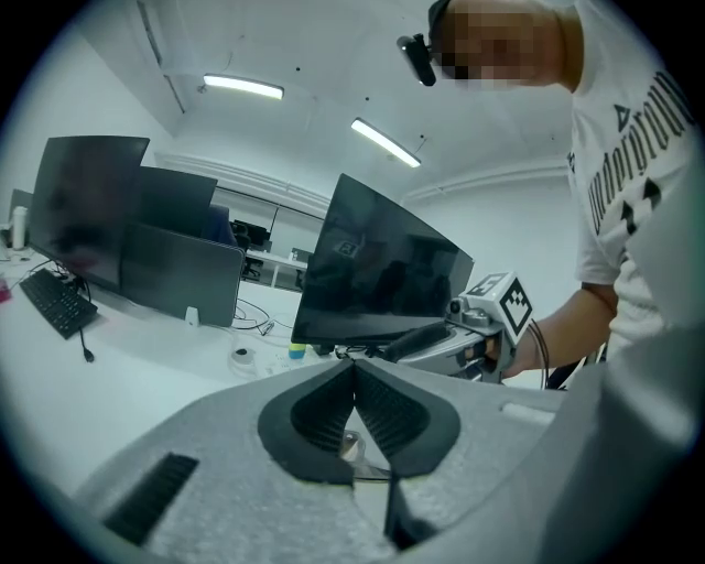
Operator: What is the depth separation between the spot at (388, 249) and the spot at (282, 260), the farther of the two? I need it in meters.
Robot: 2.46
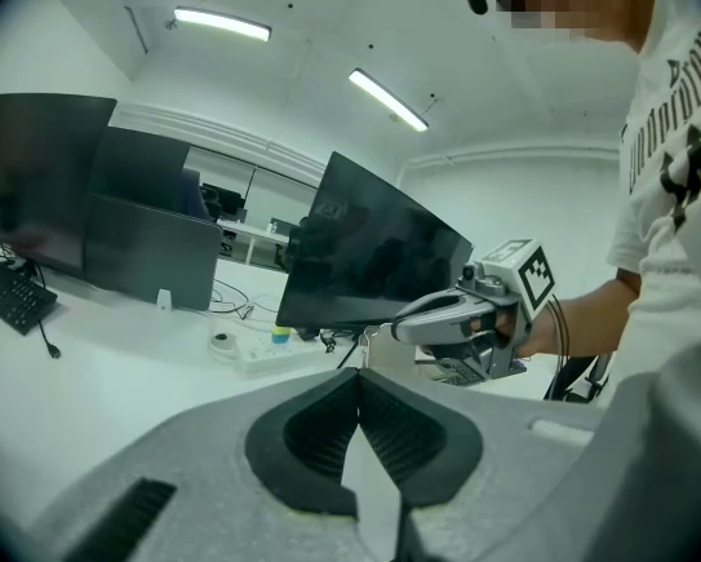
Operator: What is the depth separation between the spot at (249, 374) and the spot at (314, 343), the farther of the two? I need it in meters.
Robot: 0.15
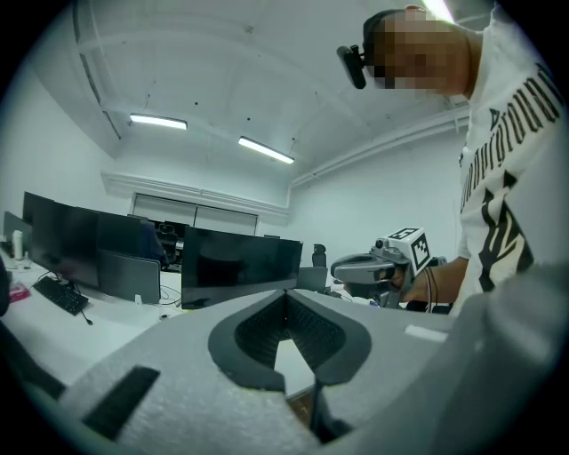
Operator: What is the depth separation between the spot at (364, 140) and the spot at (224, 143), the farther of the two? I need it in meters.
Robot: 0.54
